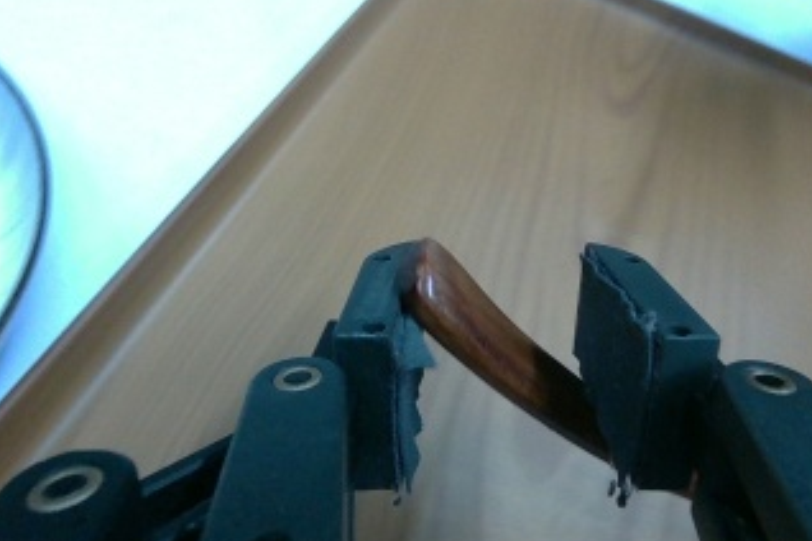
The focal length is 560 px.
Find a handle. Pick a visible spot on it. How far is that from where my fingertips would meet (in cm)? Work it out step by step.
Where the fingertips would meet: at (496, 310), depth ≈ 11.4 cm
Handle: at (496, 350), depth ≈ 9.3 cm
Ahead = object depth − fingertip depth = 9.3 − 11.4 = -2.1 cm
Right of the fingertips ≈ -0.2 cm
Down from the fingertips ≈ 0.6 cm
Distance = √(ahead² + right² + down²) = √((-2.1)² + (-0.2)² + 0.6²) = 2.2 cm
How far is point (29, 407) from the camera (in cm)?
12.0
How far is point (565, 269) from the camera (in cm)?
19.3
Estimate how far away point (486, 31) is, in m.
0.272
